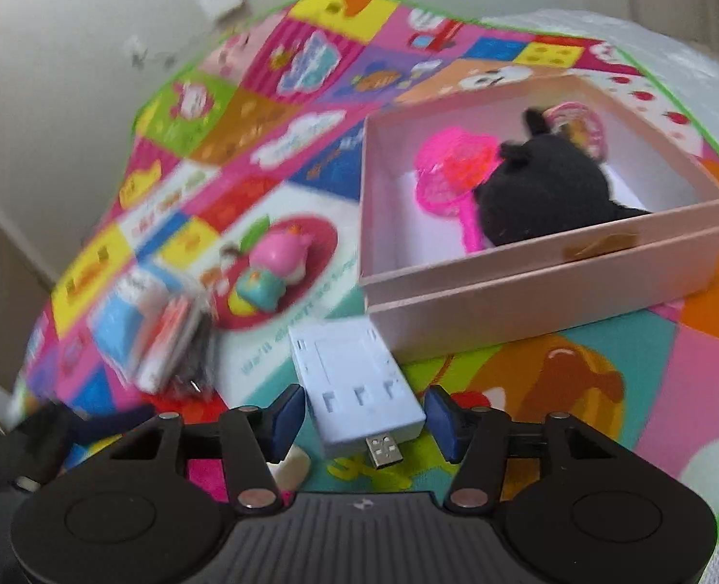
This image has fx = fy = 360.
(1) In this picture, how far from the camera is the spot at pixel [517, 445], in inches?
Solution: That's 3.2 inches.
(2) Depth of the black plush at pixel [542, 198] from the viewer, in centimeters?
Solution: I'd estimate 15.7 centimeters.
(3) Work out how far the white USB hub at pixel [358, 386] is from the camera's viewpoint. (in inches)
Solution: 5.4 inches.
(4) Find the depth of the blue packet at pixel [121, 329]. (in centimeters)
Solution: The depth is 26.4 centimeters.
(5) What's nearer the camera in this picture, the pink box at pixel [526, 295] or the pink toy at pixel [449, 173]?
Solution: Closer: the pink box
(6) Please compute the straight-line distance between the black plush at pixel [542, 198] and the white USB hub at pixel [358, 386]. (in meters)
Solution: I'd say 0.124 meters.
